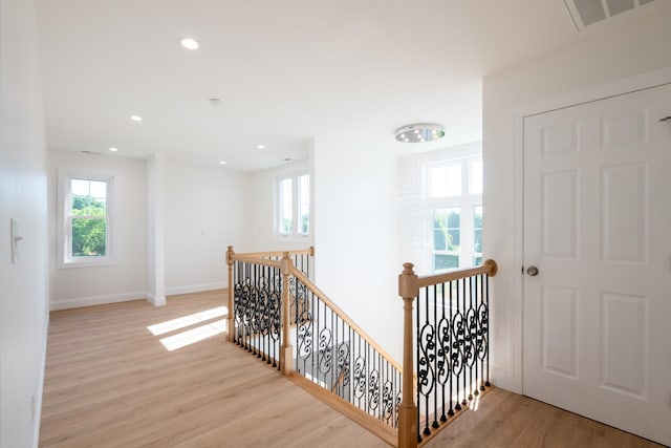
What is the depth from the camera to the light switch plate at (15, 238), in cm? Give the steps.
Edge pixels: (13, 218), (14, 263)
Actual span across the view ≈ 15.9 cm
Span in pixels = √((14 − 13)² + (263 − 218)²) = 45 px
Focal length ≈ 320 px
Depth = focal length × actual span ÷ span in pixels = 320 × 15.9 ÷ 45 = 113.1 cm
